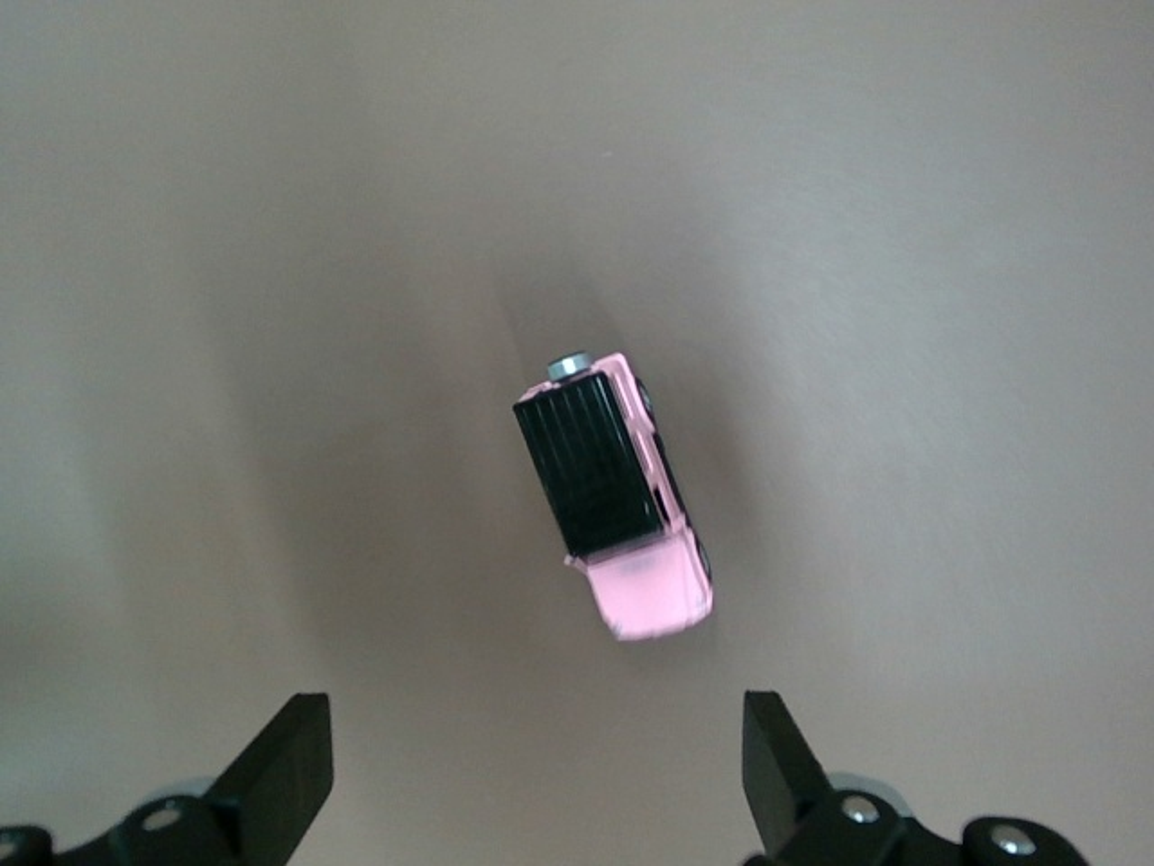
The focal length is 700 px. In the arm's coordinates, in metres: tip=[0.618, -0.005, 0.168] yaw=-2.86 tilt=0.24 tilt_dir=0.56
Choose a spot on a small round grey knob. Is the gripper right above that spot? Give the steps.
Small round grey knob: pixel (579, 361)
Where the gripper would land: (628, 547)
Offset right in the picture ≈ -0.022 m
Offset up in the picture ≈ 0.074 m
Picture right, in the arm's axes = (cos(yaw), sin(yaw)) = (cos(-2.86), sin(-2.86)) = (-0.961, -0.278)
Picture up, in the arm's axes = (-sin(yaw), cos(yaw)) = (0.278, -0.961)
Move = offset right × picture right + offset up × picture up = -0.022 × (-0.961, -0.278) + 0.074 × (0.278, -0.961) = (0.042, -0.065) m
Goal = tip + move = (0.618, -0.005) + (0.042, -0.065) = (0.660, -0.070) m
Distance to move = √(0.042² + (-0.065)²) = 0.077 m
Lined up (within 0.02 m)? 0.077 ≥ 0.02, so no
